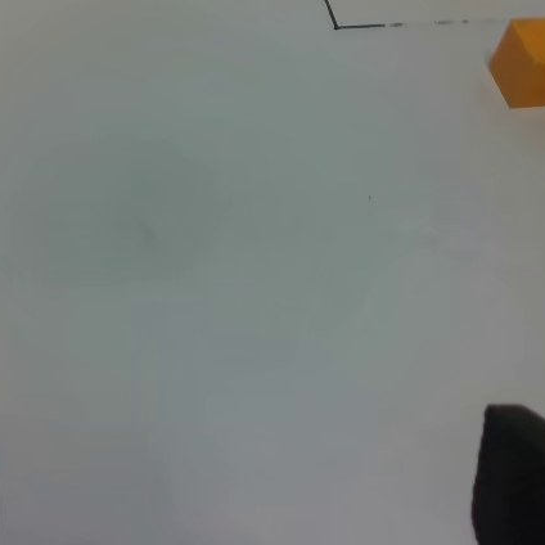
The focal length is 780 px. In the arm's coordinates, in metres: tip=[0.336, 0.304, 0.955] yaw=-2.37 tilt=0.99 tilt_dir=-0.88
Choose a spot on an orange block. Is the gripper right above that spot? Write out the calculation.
Orange block: pixel (541, 61)
Going straight down, the gripper lands: below the image
Gap right in the image ≈ 0.214 m
Gap up in the image ≈ 0.302 m
Image right, in the arm's axes = (cos(yaw), sin(yaw)) = (cos(-2.37), sin(-2.37)) = (-0.717, -0.697)
Image up, in the arm's axes = (-sin(yaw), cos(yaw)) = (0.697, -0.717)
Move = gap right · image right + gap up · image up = 0.214 · (-0.717, -0.697) + 0.302 · (0.697, -0.717) = (0.057, -0.366) m
Target = tip + move = (0.336, 0.304) + (0.057, -0.366) = (0.393, -0.062) m
Length of the move = √(0.057² + (-0.366)²) = 0.370 m
Lined up (within 0.02 m)? 0.370 ≥ 0.02, so no
